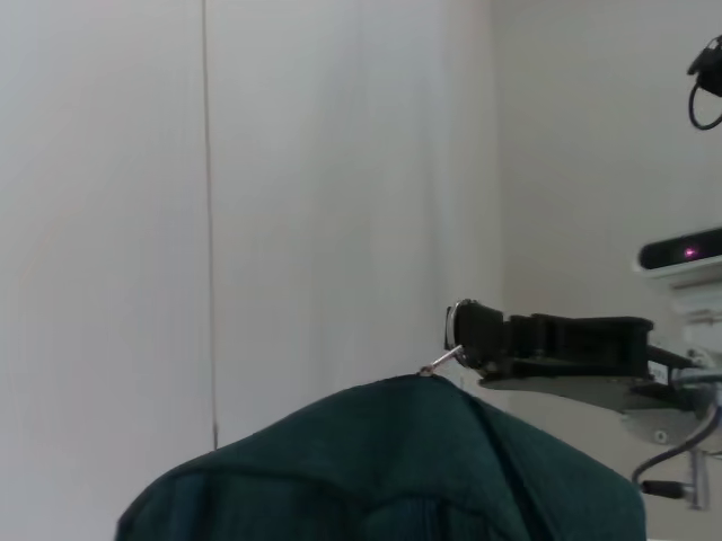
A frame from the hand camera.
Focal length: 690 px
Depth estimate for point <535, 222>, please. Approximately 1.600 m.
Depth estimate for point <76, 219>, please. Approximately 0.510 m.
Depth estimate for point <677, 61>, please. Approximately 1.521 m.
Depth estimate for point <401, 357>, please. Approximately 1.019 m.
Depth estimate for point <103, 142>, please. Approximately 0.539 m.
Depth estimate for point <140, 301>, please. Approximately 0.560 m.
